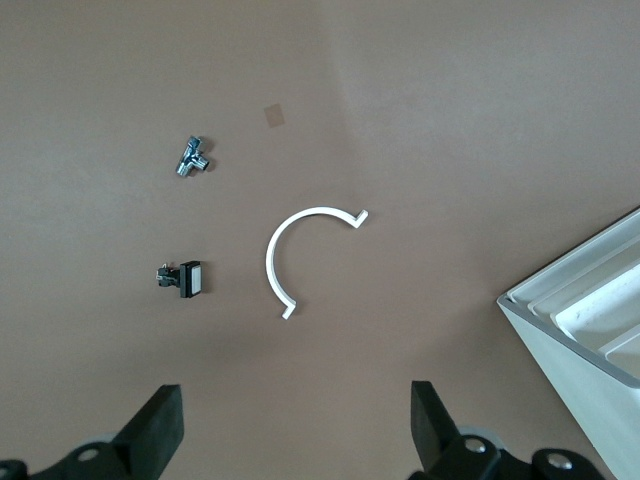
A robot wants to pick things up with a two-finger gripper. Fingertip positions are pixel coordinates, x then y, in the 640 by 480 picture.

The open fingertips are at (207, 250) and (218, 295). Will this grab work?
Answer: No

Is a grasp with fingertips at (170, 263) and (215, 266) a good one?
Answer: Yes

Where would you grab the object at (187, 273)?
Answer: [[191, 304], [194, 251]]

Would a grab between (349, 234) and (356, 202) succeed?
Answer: Yes

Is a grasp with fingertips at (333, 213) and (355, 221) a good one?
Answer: No

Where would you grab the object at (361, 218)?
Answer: [[344, 230], [347, 204]]

